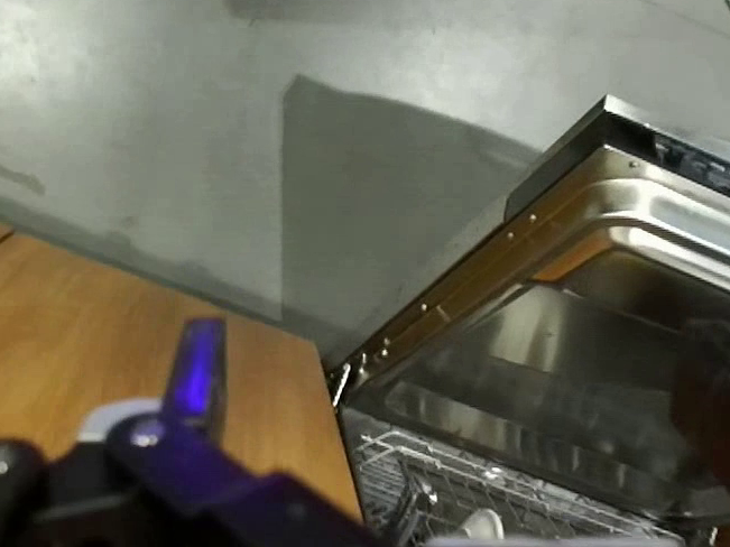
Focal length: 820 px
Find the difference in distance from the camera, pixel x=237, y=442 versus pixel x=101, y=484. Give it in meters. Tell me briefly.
It's 0.677 metres deeper.

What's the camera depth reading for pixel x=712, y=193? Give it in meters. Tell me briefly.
Roughly 0.628 metres from the viewpoint.

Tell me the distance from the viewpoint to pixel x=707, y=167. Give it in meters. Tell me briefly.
It's roughly 0.627 metres from the lens.

